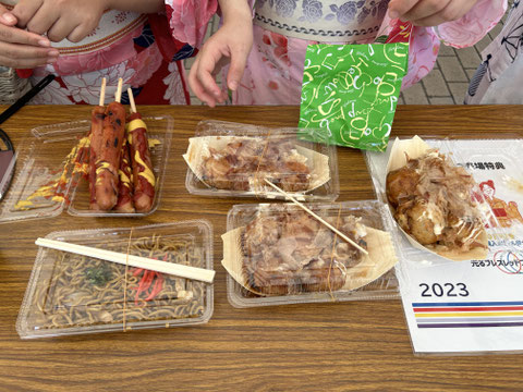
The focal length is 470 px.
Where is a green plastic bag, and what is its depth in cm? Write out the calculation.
Pixel: (353, 92)
Endpoints: (329, 142), (380, 44)
Size in the image = √((380 − 329)² + (142 − 44)²) = 110 px
Real size ≈ 13.4 cm
Distance = focal length × real size ÷ size in the image = 470 × 13.4 ÷ 110 = 57.3 cm
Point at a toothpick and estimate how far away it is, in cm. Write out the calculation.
Pixel: (316, 217)
Endpoints: (264, 179), (367, 254)
Size in the image = √((367 − 264)² + (254 − 179)²) = 127 px
Real size ≈ 13.9 cm
Distance = focal length × real size ÷ size in the image = 470 × 13.9 ÷ 127 = 51.4 cm
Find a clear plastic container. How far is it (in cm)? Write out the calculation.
Pixel: (119, 285)
Endpoints: (23, 303), (210, 264)
Size in the image = √((210 − 23)² + (303 − 264)²) = 191 px
Real size ≈ 19.3 cm
Distance = focal length × real size ÷ size in the image = 470 × 19.3 ÷ 191 = 47.5 cm
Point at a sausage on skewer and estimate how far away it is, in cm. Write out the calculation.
Pixel: (96, 143)
Endpoints: (90, 208), (104, 77)
Size in the image = √((104 − 90)² + (208 − 77)²) = 132 px
Real size ≈ 15.8 cm
Distance = focal length × real size ÷ size in the image = 470 × 15.8 ÷ 132 = 56.3 cm
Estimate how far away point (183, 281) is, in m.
0.488
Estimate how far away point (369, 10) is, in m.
0.628
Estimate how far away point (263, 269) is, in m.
0.483
